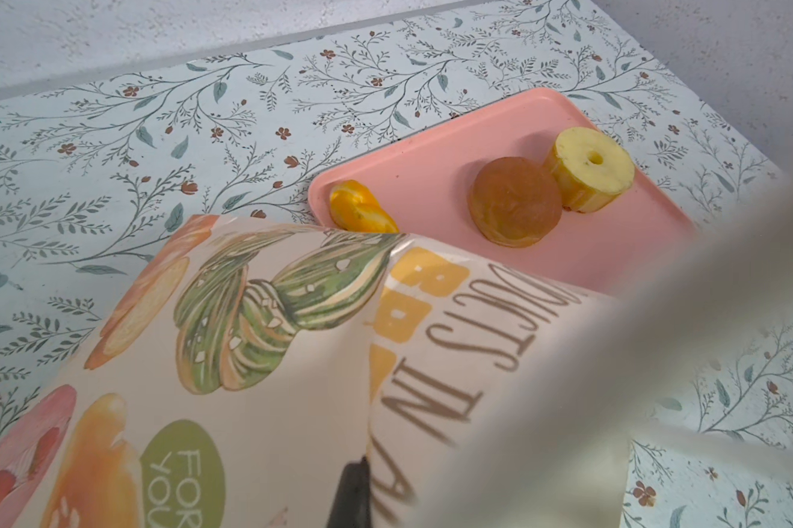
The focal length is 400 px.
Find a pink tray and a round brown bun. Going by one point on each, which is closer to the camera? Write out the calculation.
Pink tray: at (418, 172), depth: about 45.1 cm
Round brown bun: at (514, 195), depth: about 40.0 cm
Depths: 40.0 < 45.1
Closer: round brown bun
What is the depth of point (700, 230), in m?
0.471
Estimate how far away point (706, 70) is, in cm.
64.5
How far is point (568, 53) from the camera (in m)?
0.611
